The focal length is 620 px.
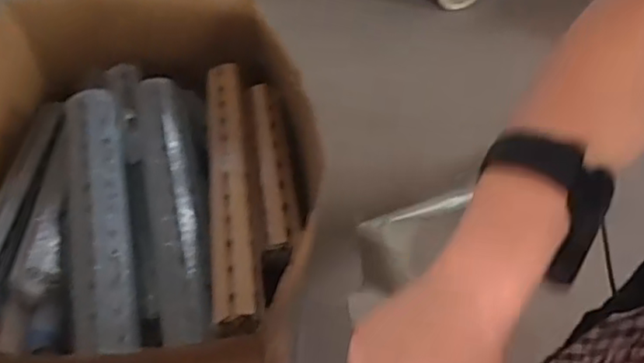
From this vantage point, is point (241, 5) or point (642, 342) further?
point (241, 5)

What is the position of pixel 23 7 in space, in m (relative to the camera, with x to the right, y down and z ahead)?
(-0.579, -0.338, 1.198)

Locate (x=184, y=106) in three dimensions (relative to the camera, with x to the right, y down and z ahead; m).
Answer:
(-0.285, -0.156, 1.278)

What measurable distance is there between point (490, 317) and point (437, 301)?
2.8cm

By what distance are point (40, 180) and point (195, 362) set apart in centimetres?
53.3

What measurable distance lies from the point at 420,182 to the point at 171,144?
3.386 ft

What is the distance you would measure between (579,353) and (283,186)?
2.004 ft

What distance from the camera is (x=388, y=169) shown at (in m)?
1.98

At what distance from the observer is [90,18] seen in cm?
122.3

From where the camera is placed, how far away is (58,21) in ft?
4.04

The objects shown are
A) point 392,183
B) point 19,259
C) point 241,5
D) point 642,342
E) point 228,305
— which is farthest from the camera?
point 392,183

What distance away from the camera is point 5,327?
41.15 inches

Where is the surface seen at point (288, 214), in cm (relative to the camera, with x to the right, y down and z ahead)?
(-5.8, 5.6, 106.3)

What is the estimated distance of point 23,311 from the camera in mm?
1036

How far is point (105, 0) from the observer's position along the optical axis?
3.956 ft

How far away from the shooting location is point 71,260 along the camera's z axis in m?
1.02

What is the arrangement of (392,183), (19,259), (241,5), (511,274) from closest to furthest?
(511,274), (19,259), (241,5), (392,183)

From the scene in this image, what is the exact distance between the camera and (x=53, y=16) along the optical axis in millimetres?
1219

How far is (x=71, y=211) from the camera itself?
1082 millimetres

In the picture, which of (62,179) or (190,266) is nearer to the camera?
(190,266)

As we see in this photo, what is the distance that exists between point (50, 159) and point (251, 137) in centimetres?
37.9

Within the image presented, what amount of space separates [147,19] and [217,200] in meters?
0.43

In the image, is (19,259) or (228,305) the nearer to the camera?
(228,305)
